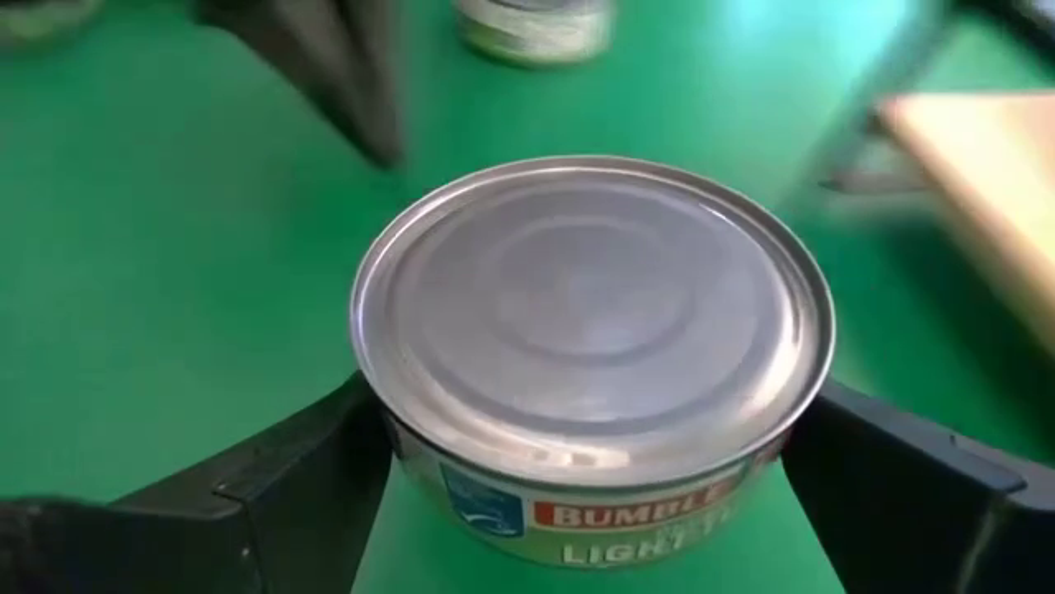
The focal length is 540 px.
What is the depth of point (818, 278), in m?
0.095
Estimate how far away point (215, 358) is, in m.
0.177
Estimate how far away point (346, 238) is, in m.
0.211
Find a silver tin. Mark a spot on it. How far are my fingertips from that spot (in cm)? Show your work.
Where the fingertips would meet: at (584, 390), depth: about 10.9 cm
Silver tin: at (589, 345), depth: about 8.8 cm
Ahead = object depth - fingertip depth = 8.8 - 10.9 = -2.1 cm
Right of the fingertips: about -0.1 cm
Down from the fingertips: about -1.1 cm
Straight-line distance = sqrt(ahead^2 + right^2 + down^2) = sqrt((-2.1)^2 + (-0.1)^2 + (-1.1)^2) = 2.4 cm
